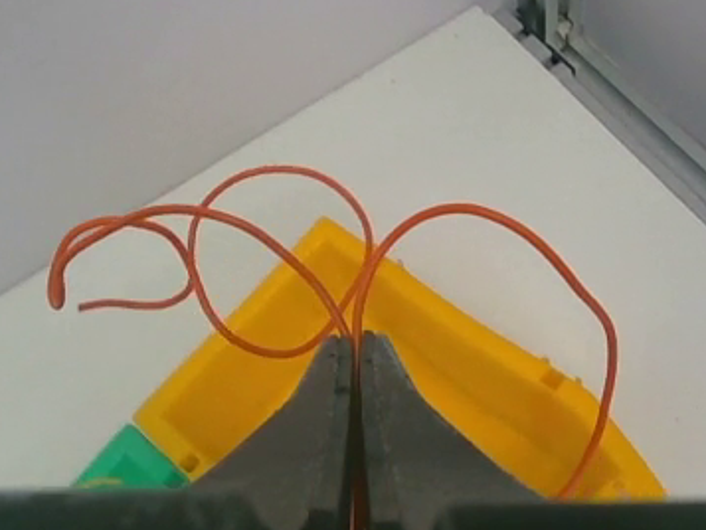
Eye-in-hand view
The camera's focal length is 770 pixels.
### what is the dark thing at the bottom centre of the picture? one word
gripper

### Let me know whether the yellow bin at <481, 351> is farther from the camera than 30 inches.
No

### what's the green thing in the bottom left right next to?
the yellow plastic container

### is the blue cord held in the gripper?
the cord is orange, not blue

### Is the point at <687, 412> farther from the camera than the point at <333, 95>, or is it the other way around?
The point at <333, 95>

